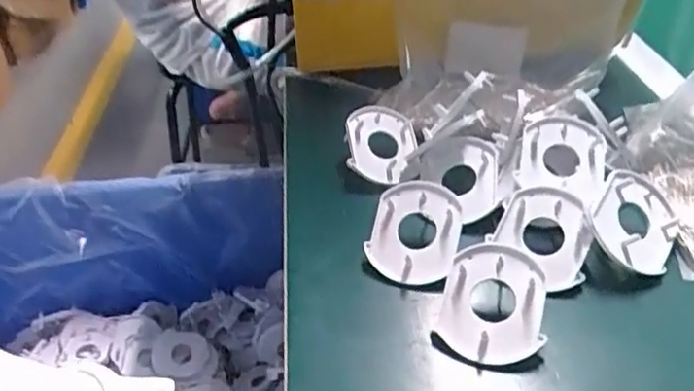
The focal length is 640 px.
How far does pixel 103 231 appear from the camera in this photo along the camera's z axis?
31.13 inches

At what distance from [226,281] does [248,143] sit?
1.075 m

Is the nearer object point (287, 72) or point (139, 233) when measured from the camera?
point (287, 72)

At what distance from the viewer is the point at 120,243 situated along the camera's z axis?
0.798 meters

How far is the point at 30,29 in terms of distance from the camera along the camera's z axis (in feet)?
7.297

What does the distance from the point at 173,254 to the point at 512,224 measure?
511mm

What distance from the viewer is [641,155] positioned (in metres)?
0.499

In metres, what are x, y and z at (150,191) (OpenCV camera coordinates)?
(-0.234, -0.005, 0.758)

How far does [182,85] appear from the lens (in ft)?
4.654

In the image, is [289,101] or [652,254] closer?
[652,254]

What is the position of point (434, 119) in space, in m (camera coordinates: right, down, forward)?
(0.074, -0.064, 0.536)

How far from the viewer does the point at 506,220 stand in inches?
16.82

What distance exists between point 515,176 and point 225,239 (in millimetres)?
459

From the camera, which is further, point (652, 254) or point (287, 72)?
point (287, 72)

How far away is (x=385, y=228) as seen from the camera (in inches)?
16.88

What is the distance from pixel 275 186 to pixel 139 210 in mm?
166

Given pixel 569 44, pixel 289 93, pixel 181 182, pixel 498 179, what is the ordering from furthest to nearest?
pixel 181 182
pixel 289 93
pixel 569 44
pixel 498 179

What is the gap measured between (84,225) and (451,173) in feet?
1.664

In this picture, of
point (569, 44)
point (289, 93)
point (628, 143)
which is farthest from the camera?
point (289, 93)

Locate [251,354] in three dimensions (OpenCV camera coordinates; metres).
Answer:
(-0.128, 0.212, 0.853)

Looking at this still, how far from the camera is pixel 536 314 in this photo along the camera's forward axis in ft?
1.180

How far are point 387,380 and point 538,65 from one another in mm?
381

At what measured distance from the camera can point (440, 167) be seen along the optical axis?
1.586 ft
